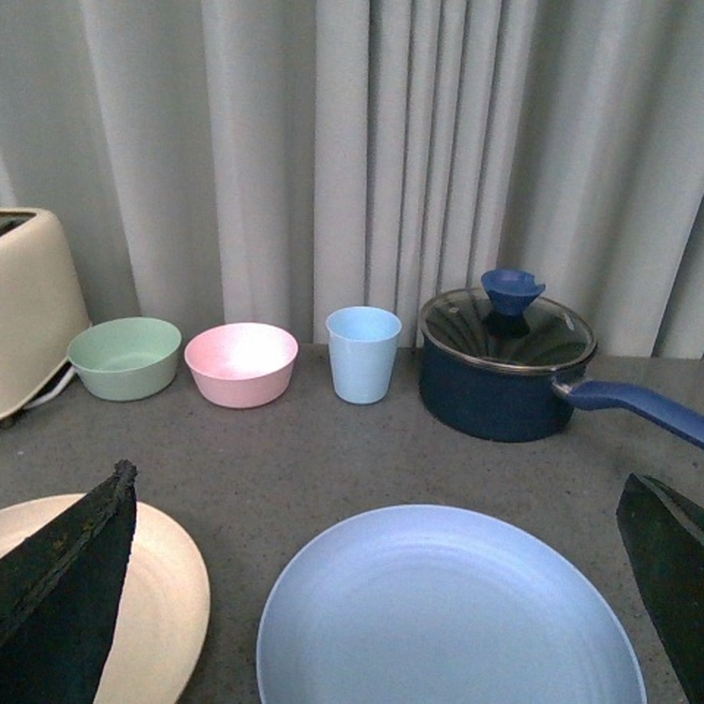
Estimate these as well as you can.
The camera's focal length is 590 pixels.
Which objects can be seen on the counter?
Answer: There is a cream toaster, a green bowl, a pink bowl, a light blue cup, a dark blue pot with a glass lid, a cream plate and a blue plate.
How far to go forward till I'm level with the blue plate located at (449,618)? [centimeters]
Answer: 17.5
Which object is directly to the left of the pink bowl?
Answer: The green bowl is directly to the left of the pink bowl.
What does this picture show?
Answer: A gripper reaches over a dark grey countertop set with plates, bowls, a cup, a lidded pot and a toaster in front of a grey curtain.
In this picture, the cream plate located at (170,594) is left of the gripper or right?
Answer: left
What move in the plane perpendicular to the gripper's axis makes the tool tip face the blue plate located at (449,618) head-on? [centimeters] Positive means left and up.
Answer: -7.5, -27.7
